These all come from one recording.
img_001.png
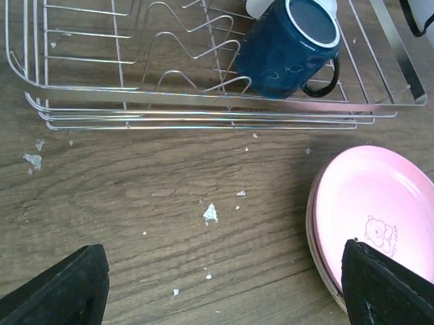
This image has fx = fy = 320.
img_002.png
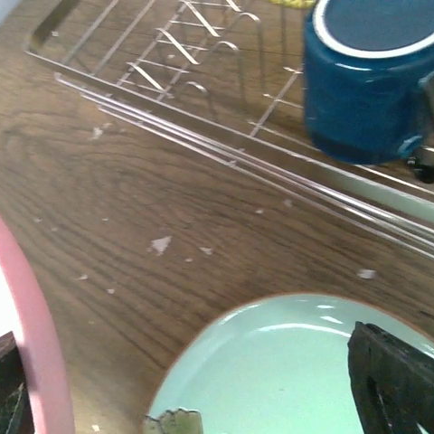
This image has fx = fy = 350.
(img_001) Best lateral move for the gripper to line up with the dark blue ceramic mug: right.
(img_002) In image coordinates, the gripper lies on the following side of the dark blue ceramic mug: left.
